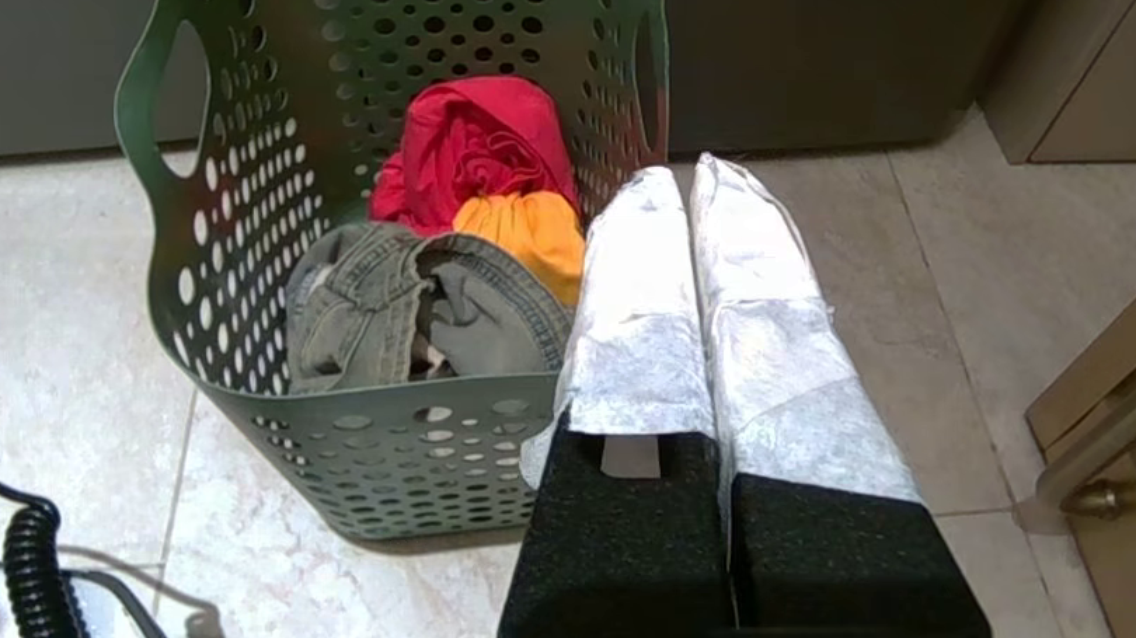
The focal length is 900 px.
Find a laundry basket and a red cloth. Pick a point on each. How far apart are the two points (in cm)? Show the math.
Laundry basket: pixel (373, 3), depth ≈ 72.0 cm
Red cloth: pixel (478, 129), depth ≈ 76.3 cm
Difference across the image ≈ 12.4 cm
Depth difference = 76.3 − 72.0 = 4.3 cm
Straight-line distance = √(difference across the image² + depth difference²) = √(12.4² + 4.3²) = 13.1 cm
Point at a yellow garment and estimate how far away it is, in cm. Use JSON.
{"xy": [523, 223], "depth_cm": 75.0}
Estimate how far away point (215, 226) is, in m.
0.554
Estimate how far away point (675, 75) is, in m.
0.857
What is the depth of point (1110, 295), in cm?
90.8
